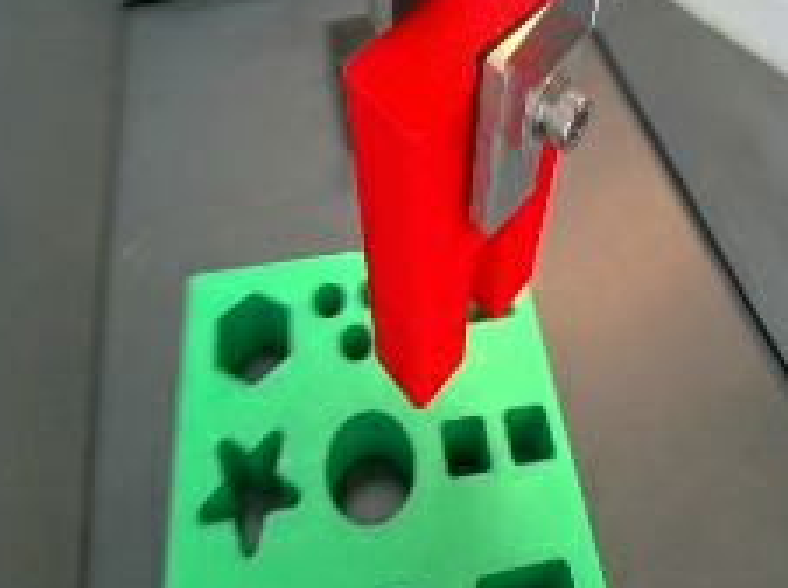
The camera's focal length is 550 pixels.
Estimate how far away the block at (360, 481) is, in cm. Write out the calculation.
Physical size: about 23.0 cm
Opposite edges: (173, 481), (576, 481)
Size in the image = 576 - 173 = 403 px
Depth = focal length * physical size / size in the image = 550 * 23.0 / 403 = 31.4 cm
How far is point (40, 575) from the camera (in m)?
0.309
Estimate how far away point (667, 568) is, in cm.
34.3
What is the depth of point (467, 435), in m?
0.347
